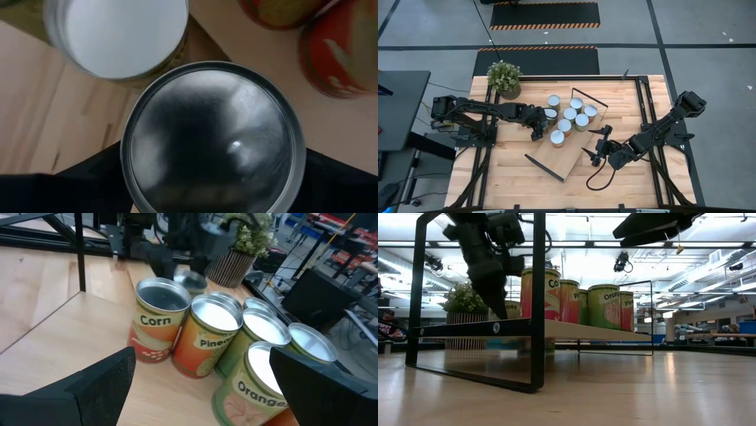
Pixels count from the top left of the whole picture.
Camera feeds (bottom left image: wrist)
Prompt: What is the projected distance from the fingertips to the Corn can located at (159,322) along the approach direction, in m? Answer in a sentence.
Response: Counting only the direction the gripper points, the Corn can located at (159,322) is ahead of the jaw tips by 0.11 metres.

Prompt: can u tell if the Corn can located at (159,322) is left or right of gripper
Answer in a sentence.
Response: In this image, the Corn can located at (159,322) sits on the gripper's left.

